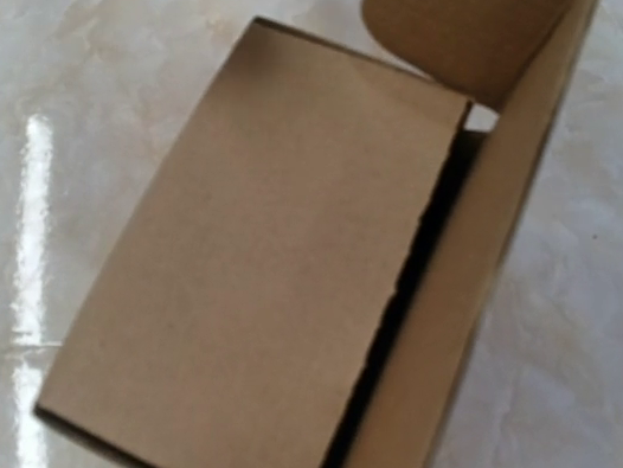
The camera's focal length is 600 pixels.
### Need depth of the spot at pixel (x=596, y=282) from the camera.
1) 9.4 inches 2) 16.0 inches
1

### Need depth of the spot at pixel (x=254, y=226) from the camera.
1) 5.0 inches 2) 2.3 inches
1

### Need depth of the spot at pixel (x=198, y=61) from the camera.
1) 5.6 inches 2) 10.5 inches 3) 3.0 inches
2

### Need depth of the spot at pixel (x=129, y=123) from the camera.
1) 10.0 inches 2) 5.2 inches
1

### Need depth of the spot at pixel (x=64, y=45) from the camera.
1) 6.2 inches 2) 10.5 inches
2

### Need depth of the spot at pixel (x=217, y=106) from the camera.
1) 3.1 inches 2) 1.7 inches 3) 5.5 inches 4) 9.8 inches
3

